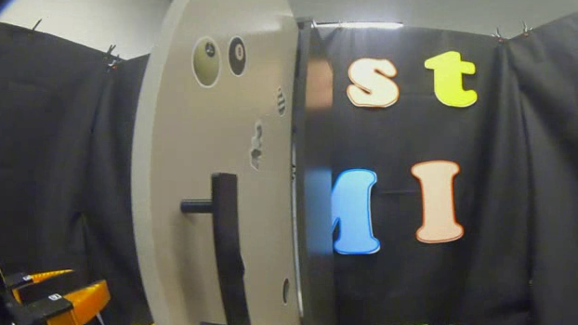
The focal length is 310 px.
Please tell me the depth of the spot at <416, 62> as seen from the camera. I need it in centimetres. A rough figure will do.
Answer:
Roughly 102 centimetres from the viewpoint.
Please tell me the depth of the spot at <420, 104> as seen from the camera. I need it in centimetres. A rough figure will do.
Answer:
Roughly 99 centimetres from the viewpoint.
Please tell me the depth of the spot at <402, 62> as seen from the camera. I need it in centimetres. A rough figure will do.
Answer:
Roughly 103 centimetres from the viewpoint.
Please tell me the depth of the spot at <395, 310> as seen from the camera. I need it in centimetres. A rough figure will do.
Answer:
Roughly 85 centimetres from the viewpoint.
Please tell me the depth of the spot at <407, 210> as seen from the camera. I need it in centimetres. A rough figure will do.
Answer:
Roughly 91 centimetres from the viewpoint.
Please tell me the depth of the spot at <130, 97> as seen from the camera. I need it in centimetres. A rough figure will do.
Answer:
Roughly 99 centimetres from the viewpoint.
